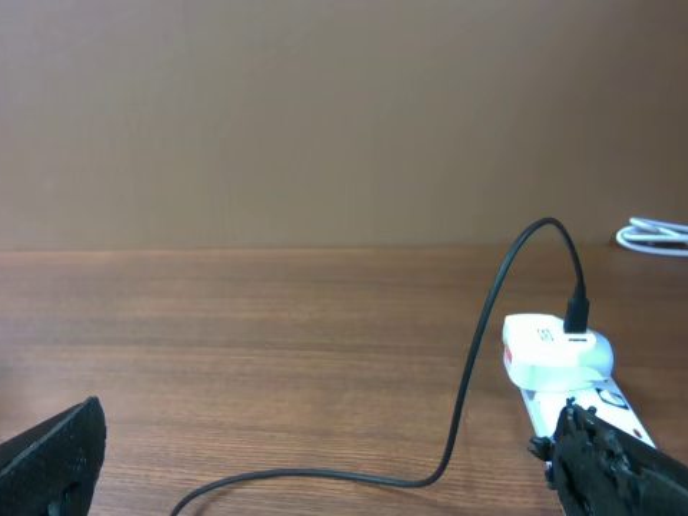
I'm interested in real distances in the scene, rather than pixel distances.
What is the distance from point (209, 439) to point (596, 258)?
48.1 centimetres

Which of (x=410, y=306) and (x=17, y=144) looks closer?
(x=410, y=306)

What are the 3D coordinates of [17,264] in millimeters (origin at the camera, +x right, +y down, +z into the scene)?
(-459, 9, 634)

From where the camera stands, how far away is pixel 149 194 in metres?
0.626

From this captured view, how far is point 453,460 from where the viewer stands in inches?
12.17

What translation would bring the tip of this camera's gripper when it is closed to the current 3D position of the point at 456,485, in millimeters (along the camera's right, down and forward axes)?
(73, 108, 197)

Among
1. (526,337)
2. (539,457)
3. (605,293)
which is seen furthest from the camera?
(605,293)

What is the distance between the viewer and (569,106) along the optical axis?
1.771 ft

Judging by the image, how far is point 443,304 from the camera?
48.9 centimetres

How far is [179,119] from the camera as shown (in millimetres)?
578

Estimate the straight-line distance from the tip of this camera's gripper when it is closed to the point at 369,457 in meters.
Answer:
0.242

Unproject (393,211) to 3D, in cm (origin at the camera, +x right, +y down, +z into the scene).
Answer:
(6.4, -6.1, 61.2)

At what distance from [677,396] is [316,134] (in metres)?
0.443

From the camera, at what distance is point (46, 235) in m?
0.667

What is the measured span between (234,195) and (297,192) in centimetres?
8.6

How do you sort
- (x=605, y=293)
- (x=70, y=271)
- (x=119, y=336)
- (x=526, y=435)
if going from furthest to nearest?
(x=70, y=271) > (x=605, y=293) > (x=119, y=336) > (x=526, y=435)

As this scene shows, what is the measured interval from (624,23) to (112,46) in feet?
1.895

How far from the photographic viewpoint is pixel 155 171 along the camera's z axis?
2.003ft

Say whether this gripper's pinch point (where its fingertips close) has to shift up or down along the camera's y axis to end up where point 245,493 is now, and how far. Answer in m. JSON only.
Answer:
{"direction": "down", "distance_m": 0.115}

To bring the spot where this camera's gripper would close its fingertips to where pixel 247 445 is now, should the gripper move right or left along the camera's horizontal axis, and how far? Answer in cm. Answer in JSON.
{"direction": "left", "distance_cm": 6.6}

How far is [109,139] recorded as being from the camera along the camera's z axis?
596 millimetres

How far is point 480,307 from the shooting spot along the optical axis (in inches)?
18.88

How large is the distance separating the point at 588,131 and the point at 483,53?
0.511 ft

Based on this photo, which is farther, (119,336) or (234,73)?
(234,73)

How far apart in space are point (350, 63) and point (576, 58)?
25.0 cm

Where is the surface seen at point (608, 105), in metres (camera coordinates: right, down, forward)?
(0.302, -0.175, 0.536)

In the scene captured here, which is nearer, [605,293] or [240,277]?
[605,293]
